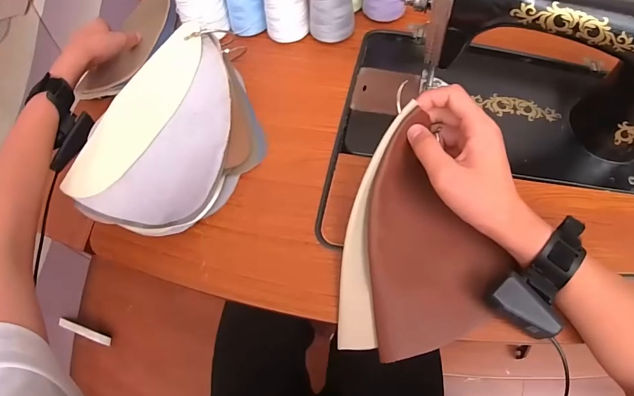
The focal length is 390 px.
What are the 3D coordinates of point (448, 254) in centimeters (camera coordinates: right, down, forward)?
(10.6, 4.8, 30.7)

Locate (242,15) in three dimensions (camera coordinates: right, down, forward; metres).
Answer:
(-0.101, -0.219, 0.443)

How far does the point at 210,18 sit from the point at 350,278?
0.351 m

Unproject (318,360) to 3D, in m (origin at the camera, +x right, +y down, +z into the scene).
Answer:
(-0.006, 0.234, 0.533)

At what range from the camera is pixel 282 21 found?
0.425m

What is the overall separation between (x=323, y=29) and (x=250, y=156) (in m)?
0.179

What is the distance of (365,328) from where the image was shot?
12.18 inches

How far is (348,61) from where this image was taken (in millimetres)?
440

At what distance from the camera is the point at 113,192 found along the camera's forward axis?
0.328m

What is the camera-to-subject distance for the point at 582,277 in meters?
0.251

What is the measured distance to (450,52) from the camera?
321 mm

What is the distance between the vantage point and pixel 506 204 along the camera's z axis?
281 millimetres

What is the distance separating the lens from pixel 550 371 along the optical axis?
0.966 metres

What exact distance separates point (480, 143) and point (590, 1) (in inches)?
6.17

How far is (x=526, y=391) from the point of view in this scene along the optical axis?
3.261ft
